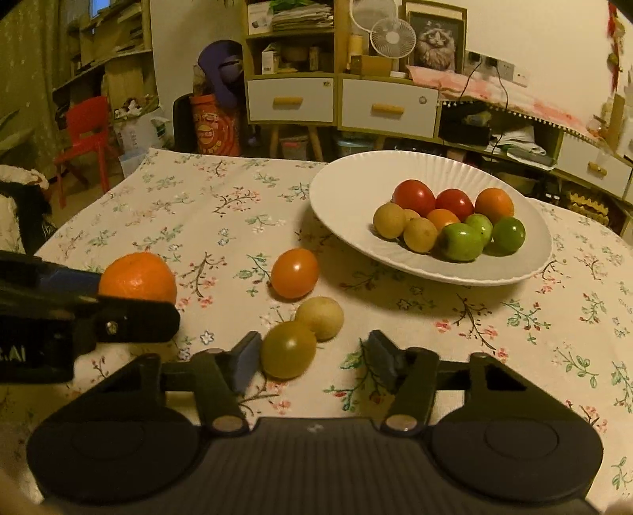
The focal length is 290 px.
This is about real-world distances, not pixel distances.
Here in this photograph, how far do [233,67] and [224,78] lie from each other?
66 mm

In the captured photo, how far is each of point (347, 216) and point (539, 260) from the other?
0.147m

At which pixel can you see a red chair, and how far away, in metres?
(85, 134), 1.124 metres

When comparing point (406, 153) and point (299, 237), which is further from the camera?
point (406, 153)

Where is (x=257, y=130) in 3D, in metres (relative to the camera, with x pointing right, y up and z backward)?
(-0.251, 0.618, -1.189)

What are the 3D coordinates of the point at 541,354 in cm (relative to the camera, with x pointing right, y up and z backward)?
(14.9, -5.6, -14.4)

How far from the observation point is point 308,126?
1.114 m

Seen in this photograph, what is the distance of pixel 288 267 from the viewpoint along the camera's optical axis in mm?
186

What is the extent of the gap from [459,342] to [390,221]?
0.311ft

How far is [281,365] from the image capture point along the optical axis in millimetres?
141

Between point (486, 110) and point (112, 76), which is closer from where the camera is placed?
point (486, 110)

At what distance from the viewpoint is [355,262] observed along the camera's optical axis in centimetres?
21.7

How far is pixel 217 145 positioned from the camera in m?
1.257

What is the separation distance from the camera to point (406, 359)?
4.07 inches

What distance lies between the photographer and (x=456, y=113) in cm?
86.8

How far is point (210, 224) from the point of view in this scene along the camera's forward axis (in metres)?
0.260

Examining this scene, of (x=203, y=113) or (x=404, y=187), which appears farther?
(x=203, y=113)

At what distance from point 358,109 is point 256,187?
2.844ft
